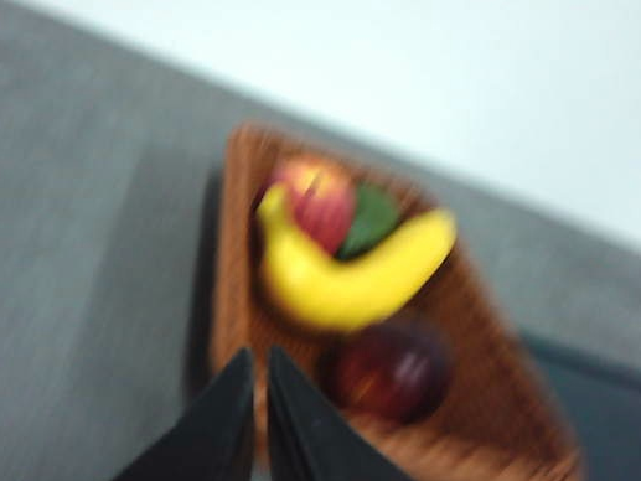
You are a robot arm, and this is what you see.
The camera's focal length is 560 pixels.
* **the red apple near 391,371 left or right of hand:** right
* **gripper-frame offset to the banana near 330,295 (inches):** 1.6 right, 3.3 down and 7.6 forward
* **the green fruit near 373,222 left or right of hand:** right
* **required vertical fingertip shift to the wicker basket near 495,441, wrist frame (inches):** 6.0 down
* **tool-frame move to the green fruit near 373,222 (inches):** 3.3 right, 2.9 down and 11.5 forward
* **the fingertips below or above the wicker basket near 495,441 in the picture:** above
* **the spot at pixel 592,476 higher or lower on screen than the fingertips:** lower
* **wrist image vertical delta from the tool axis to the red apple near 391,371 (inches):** 3.9 down
